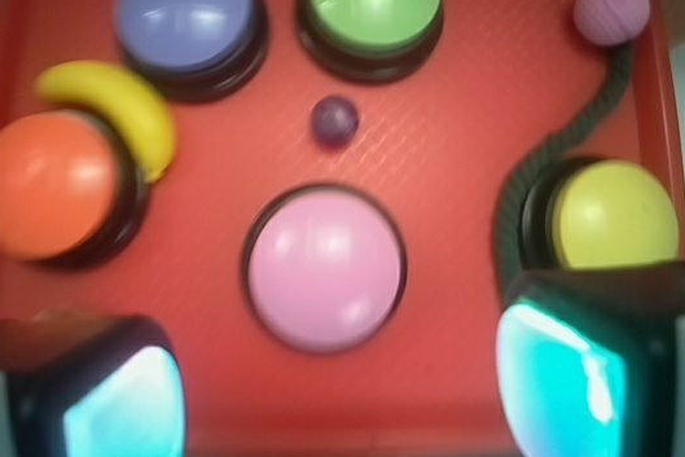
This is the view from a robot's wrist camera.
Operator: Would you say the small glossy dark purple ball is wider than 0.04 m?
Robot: No
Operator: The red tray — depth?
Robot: 0.238 m
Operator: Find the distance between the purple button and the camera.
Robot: 0.220 m
